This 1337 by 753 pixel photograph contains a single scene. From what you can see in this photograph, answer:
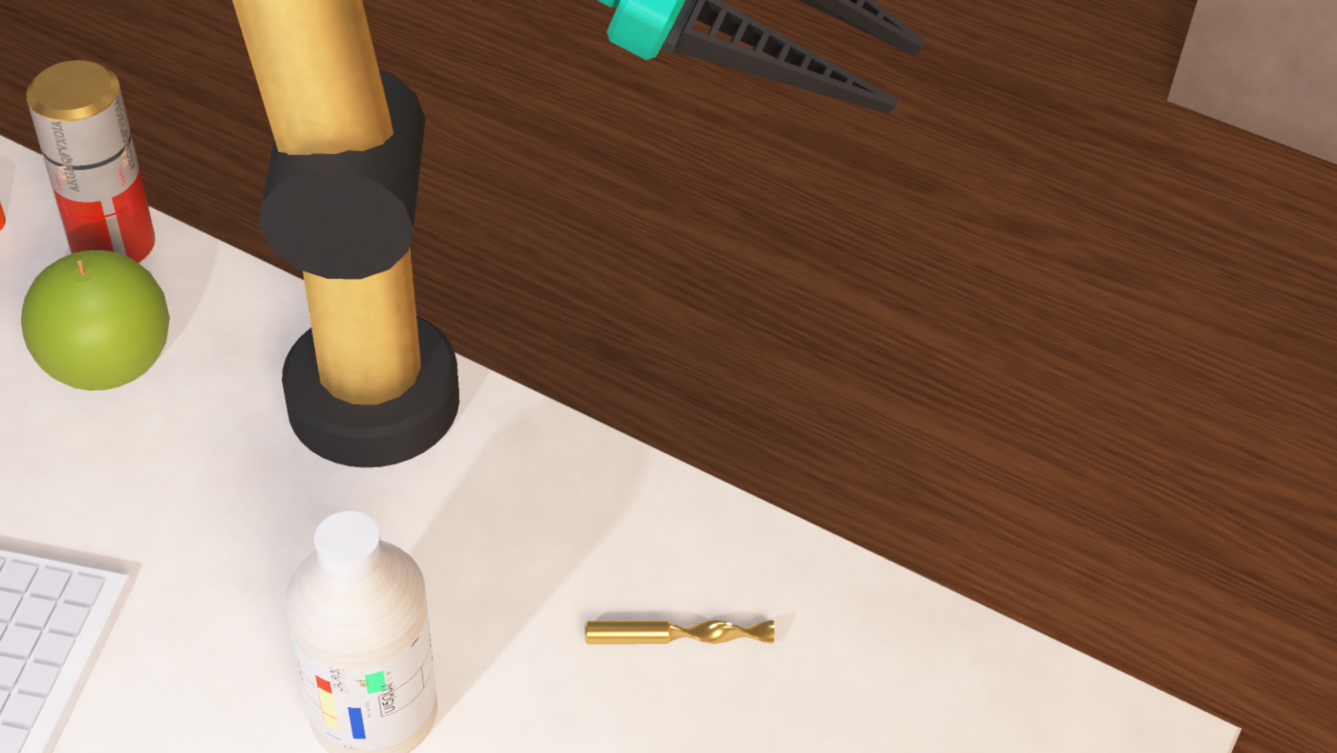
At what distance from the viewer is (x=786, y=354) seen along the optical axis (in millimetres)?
2272

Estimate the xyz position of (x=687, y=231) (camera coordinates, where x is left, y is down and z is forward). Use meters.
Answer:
(-0.024, -0.186, 2.407)

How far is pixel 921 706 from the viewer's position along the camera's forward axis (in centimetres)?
99.4

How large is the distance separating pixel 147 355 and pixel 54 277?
0.223ft

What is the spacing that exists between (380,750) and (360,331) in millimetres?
229

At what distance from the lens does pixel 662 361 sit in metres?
2.257

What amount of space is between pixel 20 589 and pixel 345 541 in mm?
243

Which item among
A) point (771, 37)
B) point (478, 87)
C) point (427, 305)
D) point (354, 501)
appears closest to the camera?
point (771, 37)

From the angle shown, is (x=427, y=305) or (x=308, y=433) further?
(x=427, y=305)

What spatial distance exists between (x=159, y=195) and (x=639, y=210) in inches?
24.43

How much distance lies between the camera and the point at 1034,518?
2120mm

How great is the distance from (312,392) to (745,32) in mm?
338

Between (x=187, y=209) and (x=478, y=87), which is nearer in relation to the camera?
(x=187, y=209)

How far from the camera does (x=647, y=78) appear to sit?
2.605m

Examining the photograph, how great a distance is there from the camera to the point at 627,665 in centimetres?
100.4

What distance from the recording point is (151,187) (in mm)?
2424

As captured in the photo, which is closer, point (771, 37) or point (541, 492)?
point (771, 37)

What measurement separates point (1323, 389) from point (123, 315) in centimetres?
162.9

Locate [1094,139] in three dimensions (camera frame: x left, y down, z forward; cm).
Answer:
(-58.2, -32.4, 255.5)

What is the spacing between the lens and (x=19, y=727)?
950mm

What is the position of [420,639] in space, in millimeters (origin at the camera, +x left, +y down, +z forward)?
(120, 128, 910)

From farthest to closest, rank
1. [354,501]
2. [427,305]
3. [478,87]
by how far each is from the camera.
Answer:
[478,87] > [427,305] > [354,501]

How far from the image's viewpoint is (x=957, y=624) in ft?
3.376
